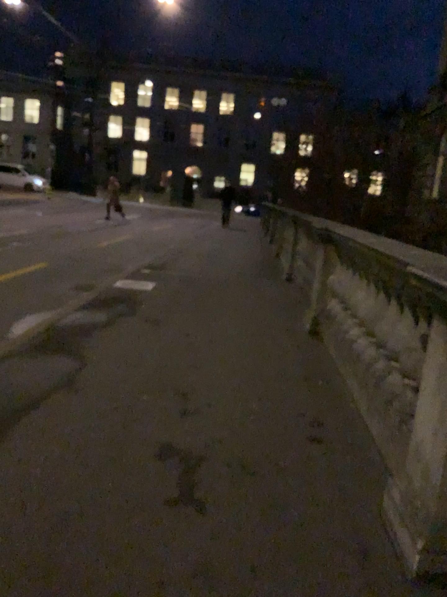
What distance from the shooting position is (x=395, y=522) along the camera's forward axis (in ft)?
6.42

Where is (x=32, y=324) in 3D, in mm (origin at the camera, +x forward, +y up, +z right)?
(4730, -305, -1800)

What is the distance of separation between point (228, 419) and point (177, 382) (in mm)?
634

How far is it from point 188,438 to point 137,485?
498mm

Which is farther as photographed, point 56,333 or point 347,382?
point 56,333

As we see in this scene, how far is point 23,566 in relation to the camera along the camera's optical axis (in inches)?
67.0

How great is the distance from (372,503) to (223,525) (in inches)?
27.0

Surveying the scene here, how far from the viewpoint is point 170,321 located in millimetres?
4918

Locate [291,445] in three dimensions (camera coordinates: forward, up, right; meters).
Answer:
(2.66, -0.82, 0.36)

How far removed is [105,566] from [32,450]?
90 centimetres

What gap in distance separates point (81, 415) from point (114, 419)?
7.7 inches

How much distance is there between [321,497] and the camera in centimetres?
222

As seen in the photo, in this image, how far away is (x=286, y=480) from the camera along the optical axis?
2328 millimetres

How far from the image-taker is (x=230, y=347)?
425 centimetres

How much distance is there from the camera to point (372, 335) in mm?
3225

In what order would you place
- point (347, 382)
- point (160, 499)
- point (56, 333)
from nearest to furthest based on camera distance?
1. point (160, 499)
2. point (347, 382)
3. point (56, 333)

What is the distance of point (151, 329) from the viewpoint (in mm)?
4660

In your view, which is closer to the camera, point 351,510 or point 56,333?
point 351,510

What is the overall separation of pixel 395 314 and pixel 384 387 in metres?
0.41

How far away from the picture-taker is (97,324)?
4.73 meters

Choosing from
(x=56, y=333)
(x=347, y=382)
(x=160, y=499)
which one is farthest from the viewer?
(x=56, y=333)

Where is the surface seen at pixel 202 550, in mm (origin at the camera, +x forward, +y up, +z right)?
(1838, -950, -74)

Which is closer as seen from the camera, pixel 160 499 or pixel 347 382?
pixel 160 499
